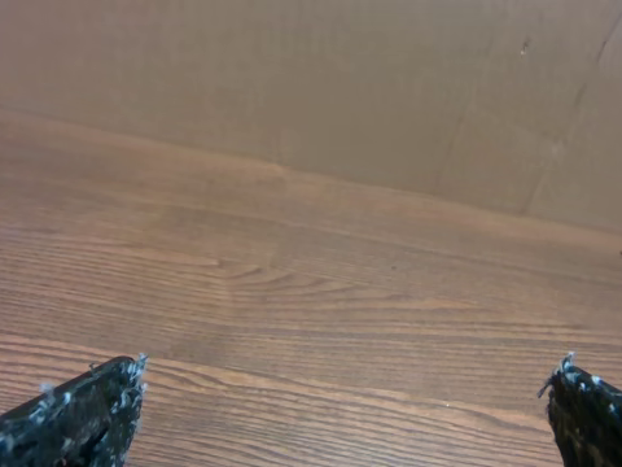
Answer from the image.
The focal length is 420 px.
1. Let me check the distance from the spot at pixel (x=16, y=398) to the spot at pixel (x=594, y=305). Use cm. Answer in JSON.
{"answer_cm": 51.8}
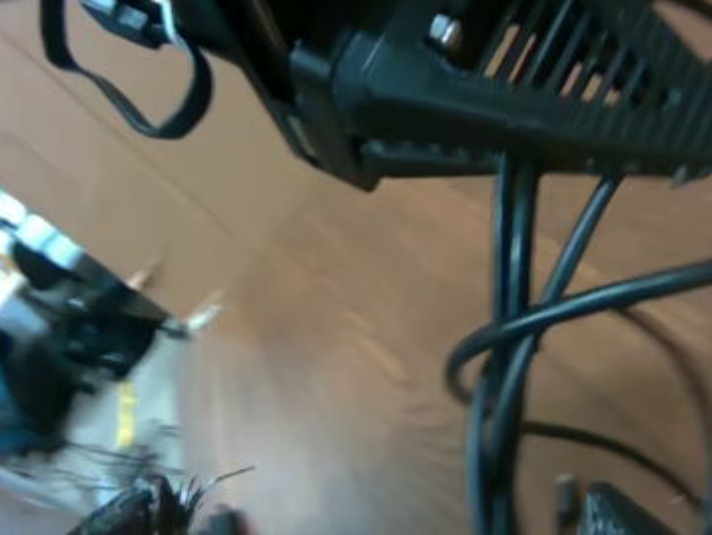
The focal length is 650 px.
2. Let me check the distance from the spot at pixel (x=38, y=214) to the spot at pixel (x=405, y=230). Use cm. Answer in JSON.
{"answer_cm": 49.1}
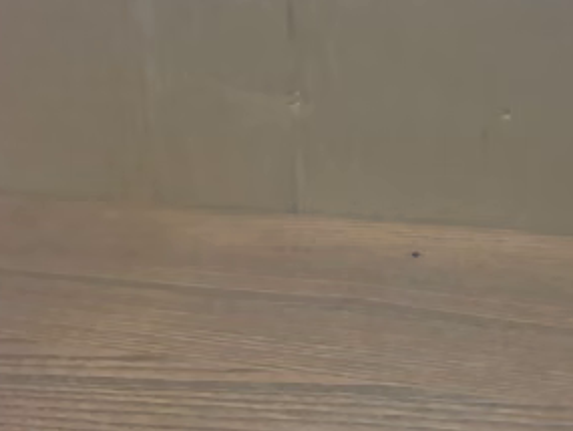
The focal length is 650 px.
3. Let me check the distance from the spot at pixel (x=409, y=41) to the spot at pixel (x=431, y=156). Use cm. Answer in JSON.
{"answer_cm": 10.5}
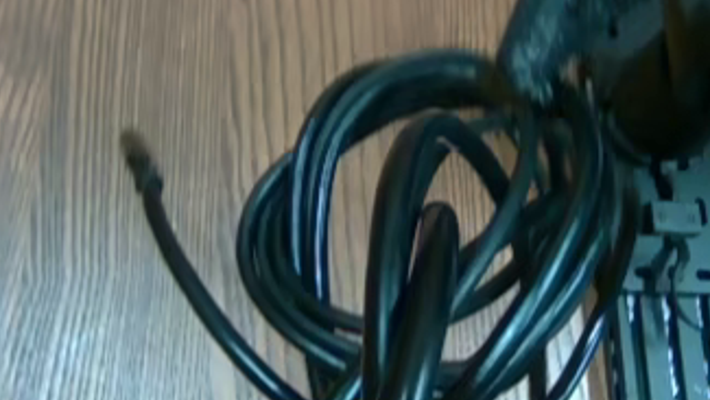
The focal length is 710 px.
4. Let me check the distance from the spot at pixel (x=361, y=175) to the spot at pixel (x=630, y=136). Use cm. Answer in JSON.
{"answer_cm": 14.1}
